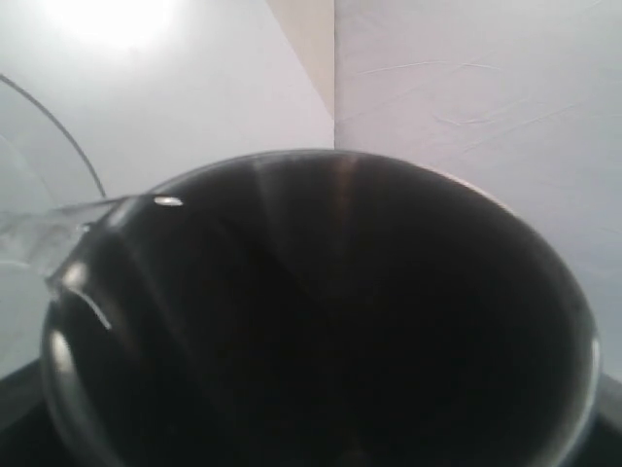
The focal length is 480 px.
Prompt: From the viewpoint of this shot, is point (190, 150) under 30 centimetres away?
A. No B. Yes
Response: A.

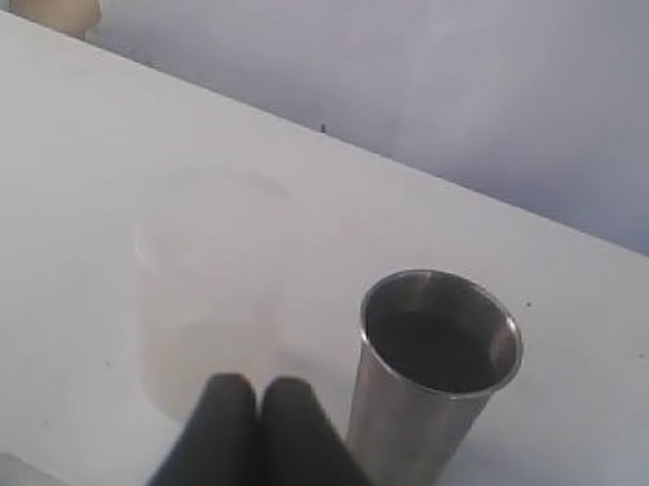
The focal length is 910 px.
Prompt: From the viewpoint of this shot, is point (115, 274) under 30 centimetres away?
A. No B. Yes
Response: A.

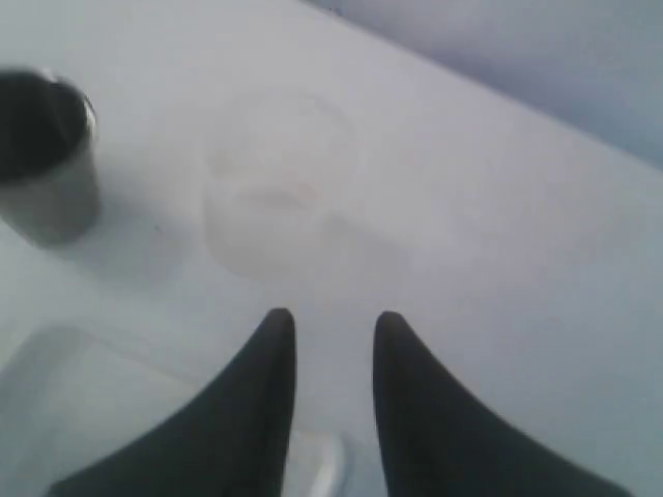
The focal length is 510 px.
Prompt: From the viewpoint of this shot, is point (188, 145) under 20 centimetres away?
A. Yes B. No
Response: B.

